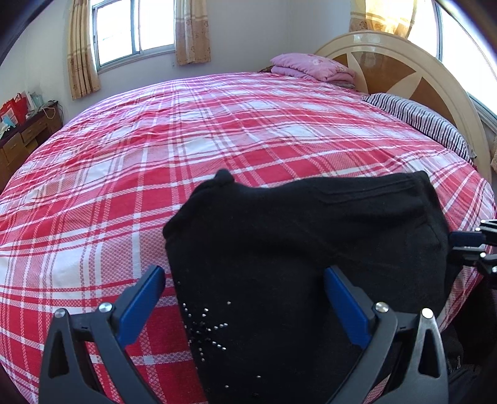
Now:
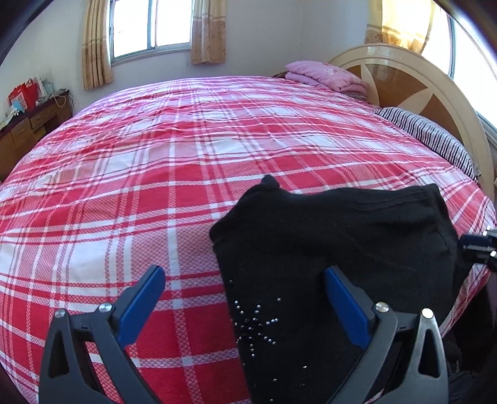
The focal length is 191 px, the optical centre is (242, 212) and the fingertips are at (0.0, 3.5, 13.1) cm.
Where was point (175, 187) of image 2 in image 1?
[143, 192]
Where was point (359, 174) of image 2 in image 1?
[337, 163]
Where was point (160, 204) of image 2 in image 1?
[128, 210]
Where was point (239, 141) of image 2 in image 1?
[212, 140]
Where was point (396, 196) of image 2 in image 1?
[376, 185]
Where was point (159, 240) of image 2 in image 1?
[125, 244]
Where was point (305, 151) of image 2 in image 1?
[279, 143]
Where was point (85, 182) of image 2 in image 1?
[68, 193]
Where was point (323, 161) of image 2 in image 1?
[298, 152]
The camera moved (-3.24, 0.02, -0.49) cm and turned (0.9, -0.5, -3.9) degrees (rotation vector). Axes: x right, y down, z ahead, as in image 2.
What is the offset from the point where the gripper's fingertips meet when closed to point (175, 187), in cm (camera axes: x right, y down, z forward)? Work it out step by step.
Match in image 1: (143, 192)
Lens distortion: too large to triangulate
Estimated depth ≈ 18.7 cm
Right of the camera ≈ -6.9 cm
Down from the camera ≈ -2.5 cm
Offset = (right, down, depth) - fingertips = (-6.9, -2.5, 18.7) - (0.0, 3.5, 13.1) = (-6.9, -6.0, 5.6) cm
Would closing now pinch that exact spot? no
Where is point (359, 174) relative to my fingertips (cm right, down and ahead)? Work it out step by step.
Match in image 1: (337, 163)
Lens distortion: too large to triangulate
Estimated depth ≈ 22.5 cm
Right of the camera ≈ 16.2 cm
Down from the camera ≈ -5.2 cm
Offset = (right, down, depth) - fingertips = (16.2, -5.2, 22.5) - (0.0, 3.5, 13.1) = (16.2, -8.7, 9.4) cm
Would closing now pinch that exact spot? no
